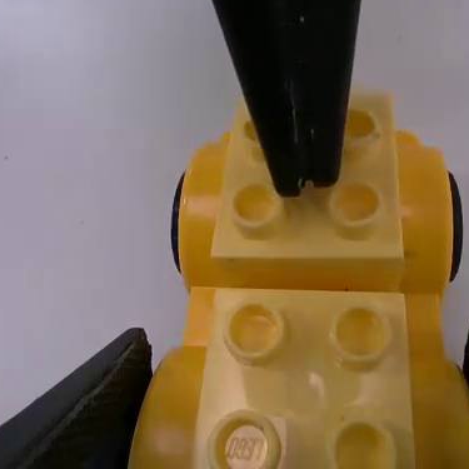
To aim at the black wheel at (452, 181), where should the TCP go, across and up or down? Right 30mm, then up 26mm
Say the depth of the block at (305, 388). 70mm
